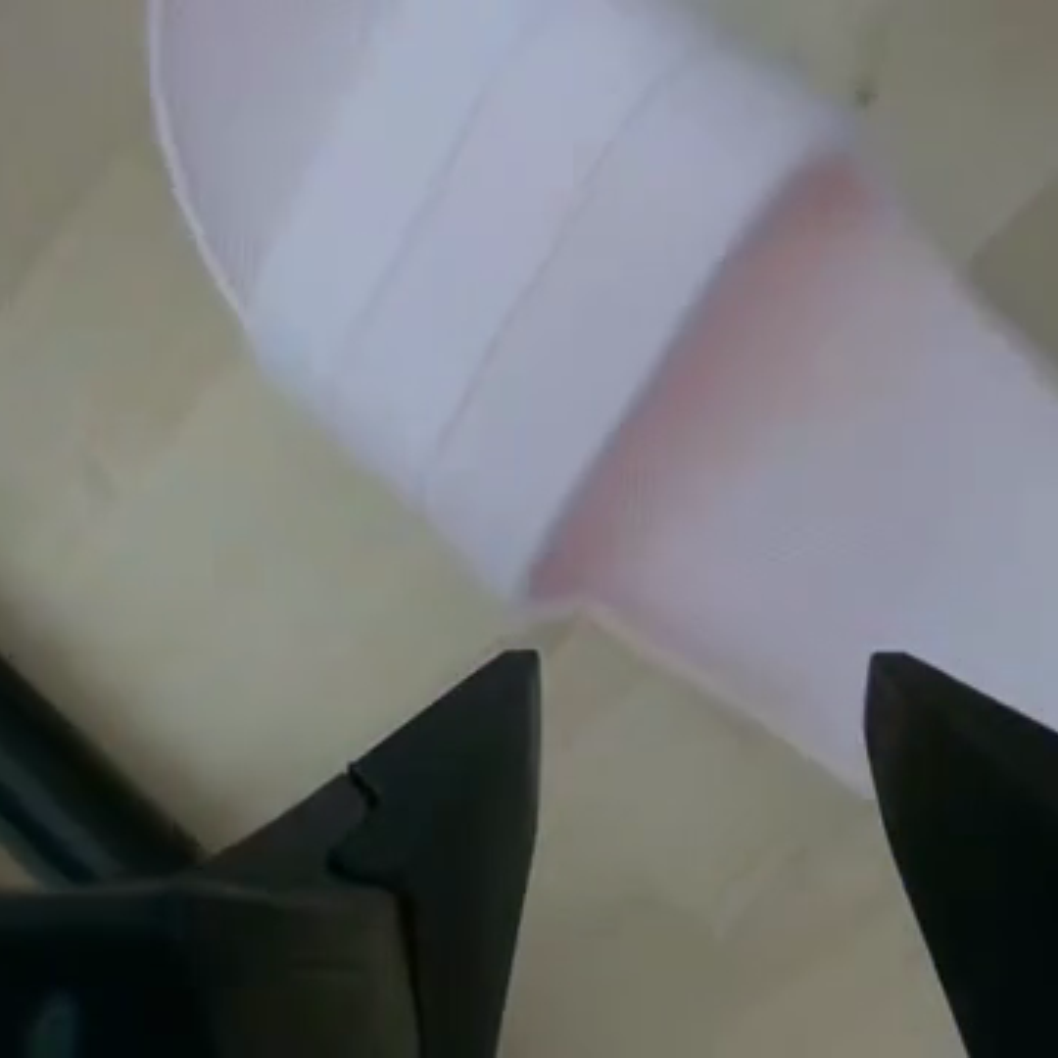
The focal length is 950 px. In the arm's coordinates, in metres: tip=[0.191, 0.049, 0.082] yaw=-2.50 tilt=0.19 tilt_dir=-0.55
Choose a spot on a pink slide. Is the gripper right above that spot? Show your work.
Pink slide: at (859, 483)
Going straight down, the gripper lands at: (710, 561)
Offset right in the picture ≈ 0.028 m
Offset up in the picture ≈ 0.016 m
Picture right, in the arm's axes = (cos(yaw), sin(yaw)) = (cos(-2.50), sin(-2.50)) = (-0.801, -0.598)
Picture up, in the arm's axes = (-sin(yaw), cos(yaw)) = (0.598, -0.801)
Move = offset right × picture right + offset up × picture up = 0.028 × (-0.801, -0.598) + 0.016 × (0.598, -0.801) = (-0.013, -0.030) m
New position = tip + move = (0.191, 0.049) + (-0.013, -0.030) = (0.178, 0.019) m
Length of the move = √((-0.013)² + (-0.030)²) = 0.033 m
Lined up (within 0.02 m)? 0.033 ≥ 0.02, so no
